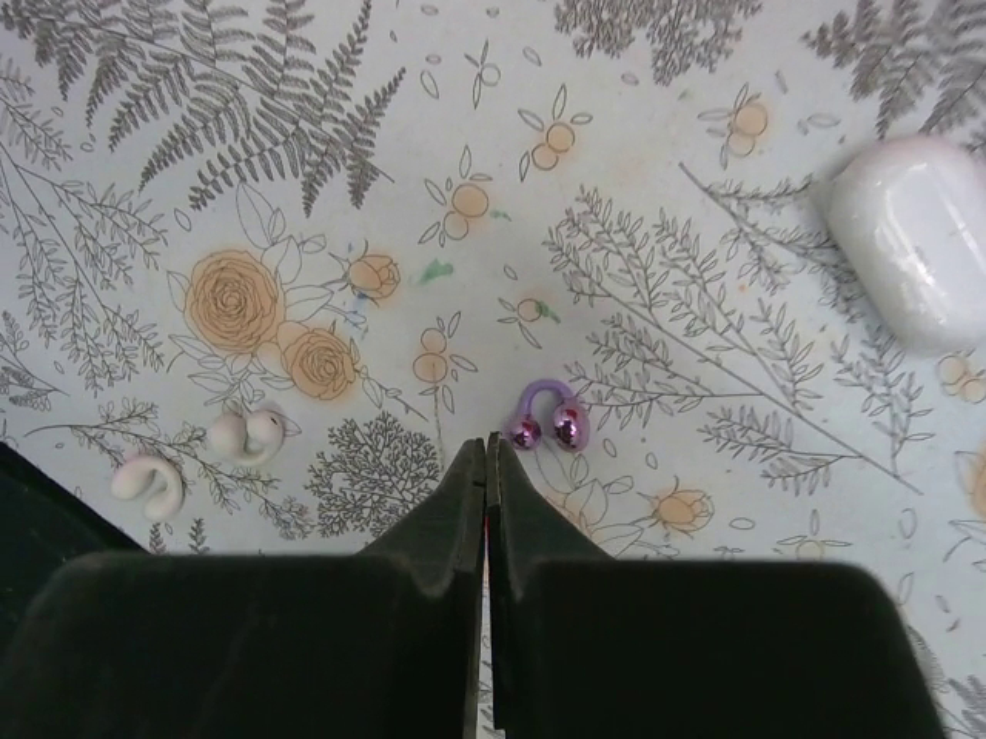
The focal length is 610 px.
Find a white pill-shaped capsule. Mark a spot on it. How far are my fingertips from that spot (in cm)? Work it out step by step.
Where the fingertips would meet: at (487, 454), depth ≈ 14.9 cm
White pill-shaped capsule: at (917, 237), depth ≈ 17.1 cm
Ahead = object depth - fingertip depth = 17.1 - 14.9 = 2.2 cm
Right of the fingertips ≈ 12.3 cm
Down from the fingertips ≈ -5.9 cm
Distance = √(ahead² + right² + down²) = √(2.2² + 12.3² + (-5.9)²) = 13.8 cm
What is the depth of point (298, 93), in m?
0.212
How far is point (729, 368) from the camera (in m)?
0.208
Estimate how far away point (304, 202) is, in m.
0.219
